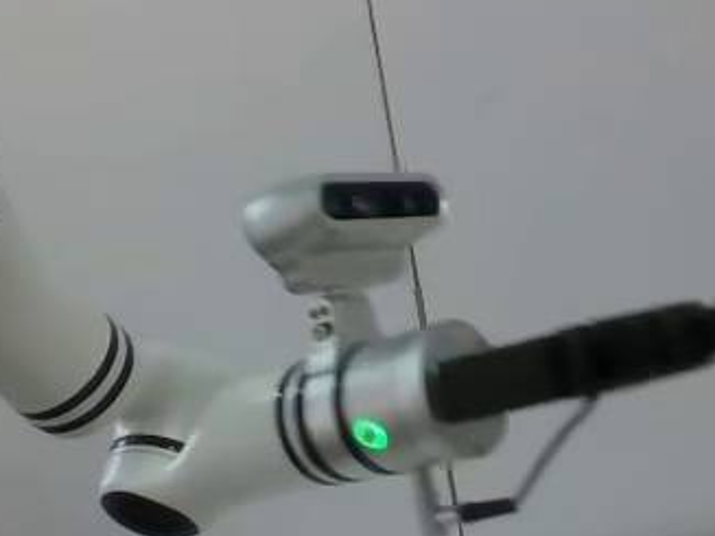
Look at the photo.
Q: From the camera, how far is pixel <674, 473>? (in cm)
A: The distance from the camera to pixel <674, 473> is 89.3 cm.
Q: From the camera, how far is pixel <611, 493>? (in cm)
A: The distance from the camera to pixel <611, 493> is 88.9 cm.
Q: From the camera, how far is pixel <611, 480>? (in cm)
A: The distance from the camera to pixel <611, 480> is 88.9 cm.
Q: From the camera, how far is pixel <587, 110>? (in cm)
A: The distance from the camera to pixel <587, 110> is 88.2 cm.
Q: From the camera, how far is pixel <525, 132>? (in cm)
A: The distance from the camera to pixel <525, 132> is 87.8 cm.
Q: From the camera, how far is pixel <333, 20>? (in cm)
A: The distance from the camera to pixel <333, 20> is 86.4 cm.
